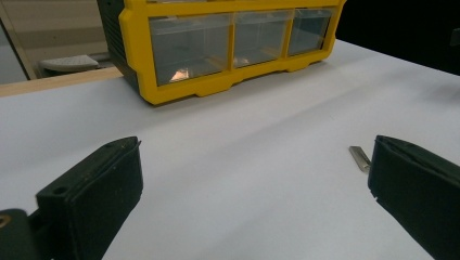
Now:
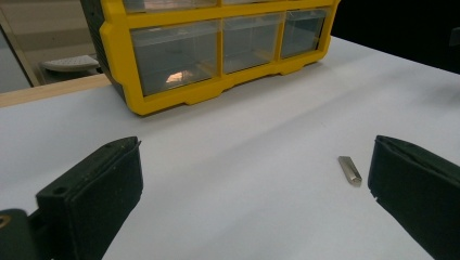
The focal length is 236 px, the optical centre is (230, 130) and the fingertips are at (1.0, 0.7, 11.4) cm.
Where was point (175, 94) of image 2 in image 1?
[187, 85]
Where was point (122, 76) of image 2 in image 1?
[138, 63]
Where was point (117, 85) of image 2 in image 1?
[131, 74]
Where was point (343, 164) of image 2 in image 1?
[354, 153]
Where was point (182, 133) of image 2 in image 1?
[194, 123]
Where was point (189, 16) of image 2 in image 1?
[204, 8]
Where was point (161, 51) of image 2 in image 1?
[175, 42]
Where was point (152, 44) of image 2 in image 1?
[168, 34]
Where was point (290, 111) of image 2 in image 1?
[298, 104]
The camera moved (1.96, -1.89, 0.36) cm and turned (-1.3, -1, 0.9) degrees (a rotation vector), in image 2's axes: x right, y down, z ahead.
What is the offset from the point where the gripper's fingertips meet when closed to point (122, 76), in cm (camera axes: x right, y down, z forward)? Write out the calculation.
Match in image 1: (138, 63)
Lens distortion: small
With the camera's turn undone = (138, 63) rotated by (1.3, 1, -0.9) degrees = (141, 59)
Disparity in x = 141 - 122 = 19 px
Pixels from centre = 141 - 230 = -89 px
Depth = (focal length · move right - pixels from centre · move ahead) / disparity = (236 · 1.96 - (-89) · 0.36) / 19 = (462.56 - (-32.04)) / 19 = 494.6 / 19 = 26.0 cm
Right of the camera = (x - centre x) · depth / focal length = (122 - 230) · 26.0 / 236 = -11.9 cm
Down from the camera = (y - centre y) · depth / focal length = (76 - 130) · 26.0 / 236 = -5.9 cm
Offset = (right, down, depth) - fingertips = (-11.9, -5.9, 26.0) - (1.0, 0.7, 11.4) = (-12.9, -6.6, 14.6) cm
Is that point where the fingertips would close? no
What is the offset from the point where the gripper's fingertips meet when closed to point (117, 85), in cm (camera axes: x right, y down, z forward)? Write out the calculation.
Match in image 1: (131, 74)
Lens distortion: small
With the camera's turn undone = (131, 74) rotated by (1.3, 1, -0.9) degrees = (134, 70)
Disparity in x = 134 - 117 = 17 px
Pixels from centre = 134 - 230 = -96 px
Depth = (focal length · move right - pixels from centre · move ahead) / disparity = (236 · 1.96 - (-96) · 0.36) / 17 = (462.56 - (-34.56)) / 17 = 497.12 / 17 = 29.2 cm
Right of the camera = (x - centre x) · depth / focal length = (117 - 230) · 29.2 / 236 = -14.0 cm
Down from the camera = (y - centre y) · depth / focal length = (85 - 130) · 29.2 / 236 = -5.6 cm
Offset = (right, down, depth) - fingertips = (-14.0, -5.6, 29.2) - (1.0, 0.7, 11.4) = (-15.0, -6.3, 17.8) cm
Is that point where the fingertips would close? no
